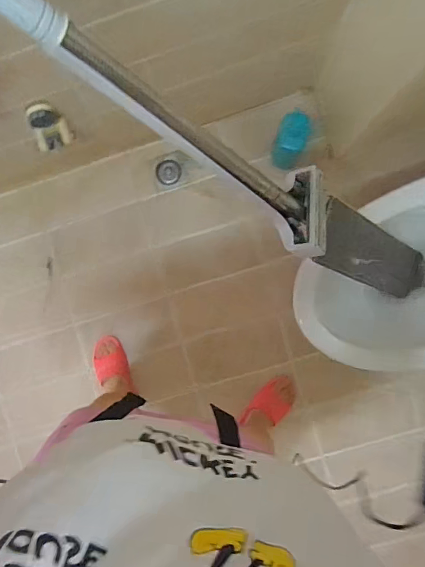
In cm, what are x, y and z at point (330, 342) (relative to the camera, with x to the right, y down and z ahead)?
(24.9, 13.0, 94.1)

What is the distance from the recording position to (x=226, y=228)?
4.238 feet

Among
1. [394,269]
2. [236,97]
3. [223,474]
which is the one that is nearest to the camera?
[223,474]

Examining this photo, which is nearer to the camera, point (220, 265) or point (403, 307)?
point (403, 307)

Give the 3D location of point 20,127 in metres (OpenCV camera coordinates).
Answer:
(-0.436, -0.348, 0.975)

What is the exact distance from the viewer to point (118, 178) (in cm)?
129.3

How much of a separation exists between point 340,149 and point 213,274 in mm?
492

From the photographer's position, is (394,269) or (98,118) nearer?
(394,269)

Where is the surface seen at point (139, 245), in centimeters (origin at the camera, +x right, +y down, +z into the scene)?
(-22.8, -11.1, 131.8)

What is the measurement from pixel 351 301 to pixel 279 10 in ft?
2.219

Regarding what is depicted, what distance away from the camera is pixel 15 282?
129.7 cm

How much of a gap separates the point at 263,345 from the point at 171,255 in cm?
38.5

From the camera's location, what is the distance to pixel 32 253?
4.220 feet

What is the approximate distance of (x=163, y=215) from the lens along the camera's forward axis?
1.313 metres

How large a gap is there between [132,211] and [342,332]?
69.8cm

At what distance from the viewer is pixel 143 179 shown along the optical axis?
1.305 meters

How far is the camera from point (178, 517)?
241 mm

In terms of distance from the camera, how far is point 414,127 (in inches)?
48.31

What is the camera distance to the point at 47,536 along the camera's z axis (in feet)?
0.674

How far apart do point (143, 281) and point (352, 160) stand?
0.692 metres

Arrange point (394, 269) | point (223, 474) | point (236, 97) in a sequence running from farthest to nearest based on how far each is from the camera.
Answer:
point (236, 97) > point (394, 269) > point (223, 474)

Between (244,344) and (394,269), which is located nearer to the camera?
(394,269)

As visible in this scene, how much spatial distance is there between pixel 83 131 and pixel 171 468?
1135mm
